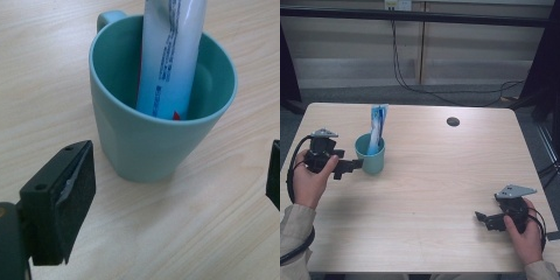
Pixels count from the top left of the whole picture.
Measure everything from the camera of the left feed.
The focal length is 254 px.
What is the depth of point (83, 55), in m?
0.274
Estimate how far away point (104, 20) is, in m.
0.172
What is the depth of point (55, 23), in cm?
29.0
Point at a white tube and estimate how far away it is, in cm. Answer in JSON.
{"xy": [169, 55], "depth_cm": 14.2}
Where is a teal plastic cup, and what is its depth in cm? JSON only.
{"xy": [151, 147], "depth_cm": 14.8}
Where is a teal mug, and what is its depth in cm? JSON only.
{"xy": [160, 133], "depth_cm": 13.1}
